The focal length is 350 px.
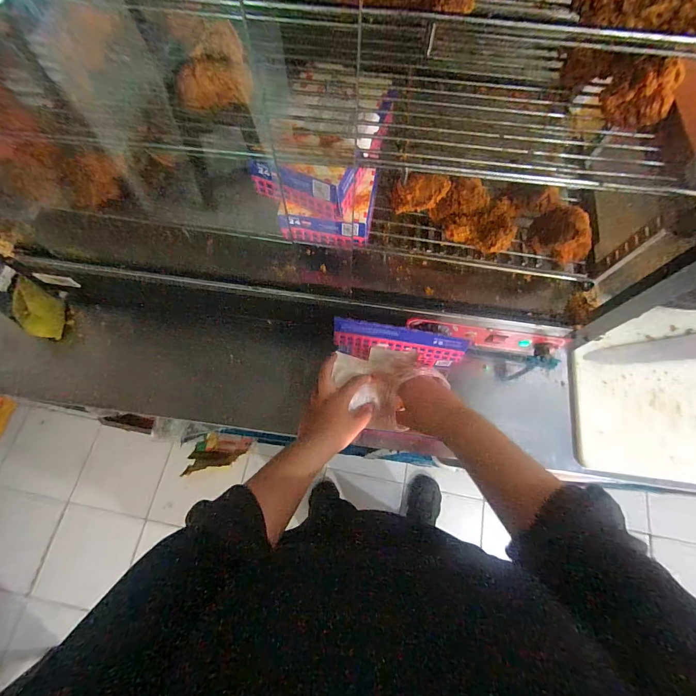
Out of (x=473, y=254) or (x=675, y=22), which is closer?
(x=675, y=22)

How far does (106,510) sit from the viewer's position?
1.40 meters

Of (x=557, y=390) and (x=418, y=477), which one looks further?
(x=418, y=477)

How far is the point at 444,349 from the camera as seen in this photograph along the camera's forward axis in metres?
0.47

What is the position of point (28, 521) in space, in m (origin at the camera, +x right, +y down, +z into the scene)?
(-1.131, 0.613, 1.250)

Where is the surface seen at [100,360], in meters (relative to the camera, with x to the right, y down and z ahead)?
(-0.456, 0.022, 0.650)

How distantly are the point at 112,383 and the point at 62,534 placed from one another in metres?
1.08

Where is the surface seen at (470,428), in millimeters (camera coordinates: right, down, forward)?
(151, 100, 436)

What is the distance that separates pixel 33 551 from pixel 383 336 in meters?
1.59

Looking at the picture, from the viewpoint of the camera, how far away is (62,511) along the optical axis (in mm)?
1294

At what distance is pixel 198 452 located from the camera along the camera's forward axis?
3.546 ft

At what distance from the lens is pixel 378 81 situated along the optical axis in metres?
0.44

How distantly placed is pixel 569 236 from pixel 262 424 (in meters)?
0.61

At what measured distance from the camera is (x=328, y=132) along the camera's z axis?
403 millimetres

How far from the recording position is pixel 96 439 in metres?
1.33

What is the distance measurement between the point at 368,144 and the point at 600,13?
23.2 cm

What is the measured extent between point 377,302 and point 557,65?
0.34 meters

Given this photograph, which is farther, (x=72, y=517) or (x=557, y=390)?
(x=72, y=517)

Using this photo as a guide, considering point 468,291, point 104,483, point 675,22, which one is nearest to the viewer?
point 675,22

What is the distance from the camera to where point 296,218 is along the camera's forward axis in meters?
0.45

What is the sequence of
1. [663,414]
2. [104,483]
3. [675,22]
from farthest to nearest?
[104,483] > [663,414] > [675,22]

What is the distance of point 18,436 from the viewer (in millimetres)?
1232

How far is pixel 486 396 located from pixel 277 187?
530 millimetres
